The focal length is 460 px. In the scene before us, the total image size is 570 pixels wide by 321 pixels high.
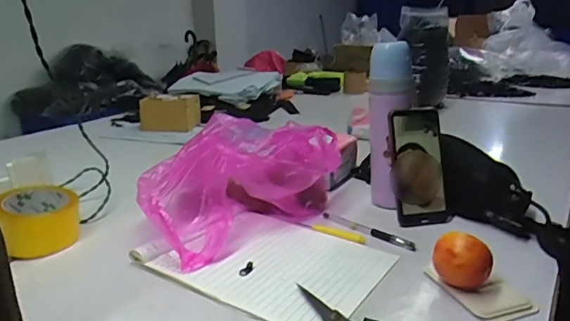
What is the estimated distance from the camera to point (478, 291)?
1.580 ft

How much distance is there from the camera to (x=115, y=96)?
2.460m

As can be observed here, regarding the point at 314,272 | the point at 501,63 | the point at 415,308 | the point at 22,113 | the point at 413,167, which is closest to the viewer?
the point at 415,308

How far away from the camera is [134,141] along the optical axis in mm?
1091

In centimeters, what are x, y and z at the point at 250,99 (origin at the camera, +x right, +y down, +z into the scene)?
(-10.2, -17.9, 135.0)

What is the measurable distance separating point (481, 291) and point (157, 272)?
1.186 ft

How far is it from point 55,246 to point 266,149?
30.8 centimetres

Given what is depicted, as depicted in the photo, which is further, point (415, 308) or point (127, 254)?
point (127, 254)

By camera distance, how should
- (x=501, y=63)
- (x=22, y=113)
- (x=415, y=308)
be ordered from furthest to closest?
(x=22, y=113)
(x=501, y=63)
(x=415, y=308)

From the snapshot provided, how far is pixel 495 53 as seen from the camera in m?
2.217

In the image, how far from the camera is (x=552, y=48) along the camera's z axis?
2161mm

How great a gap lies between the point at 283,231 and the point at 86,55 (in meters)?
2.228

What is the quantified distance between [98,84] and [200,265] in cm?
219.6

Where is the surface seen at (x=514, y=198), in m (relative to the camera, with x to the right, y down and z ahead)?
(0.328, 0.054, 0.656)

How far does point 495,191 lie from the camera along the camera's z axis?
66.0 cm

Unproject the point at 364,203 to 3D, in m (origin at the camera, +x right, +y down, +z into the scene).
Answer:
(0.130, 0.069, 0.747)

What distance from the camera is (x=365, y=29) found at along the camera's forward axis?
212.2 centimetres

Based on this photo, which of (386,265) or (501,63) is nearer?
(386,265)

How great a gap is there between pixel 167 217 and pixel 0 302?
0.634 ft

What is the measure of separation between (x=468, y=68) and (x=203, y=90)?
4.275 feet

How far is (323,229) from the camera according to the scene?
2.057 ft

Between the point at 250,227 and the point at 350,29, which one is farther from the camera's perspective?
the point at 350,29

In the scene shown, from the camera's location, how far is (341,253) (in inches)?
22.81
